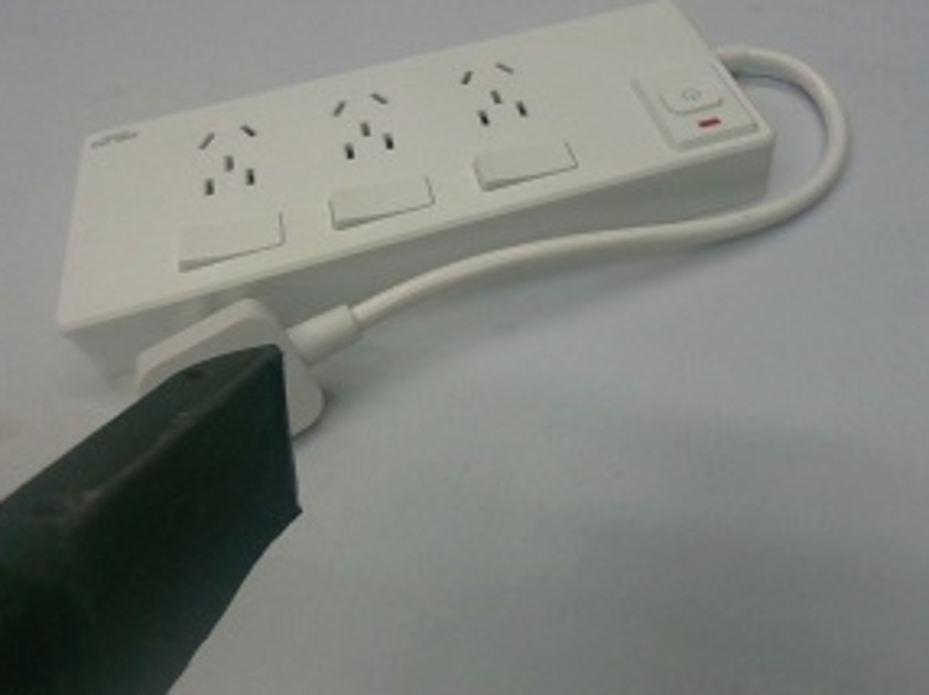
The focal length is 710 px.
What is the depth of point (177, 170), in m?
0.22
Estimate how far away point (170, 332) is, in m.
0.20
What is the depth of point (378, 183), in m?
0.21
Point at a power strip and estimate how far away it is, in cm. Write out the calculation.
Pixel: (290, 196)
Edges: (67, 264), (735, 85)
Size in pixels = sqrt((735 - 67)^2 + (264 - 85)^2) = 692 px
Real size: about 20.9 cm
Depth = focal length * real size / size in pixels = 710 * 20.9 / 692 = 21.4 cm
